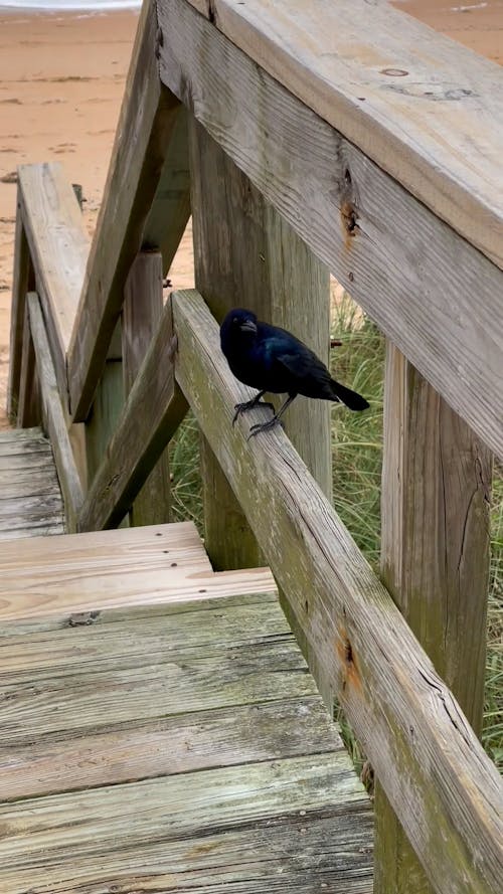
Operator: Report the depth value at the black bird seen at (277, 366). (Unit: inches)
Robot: 95.1 in
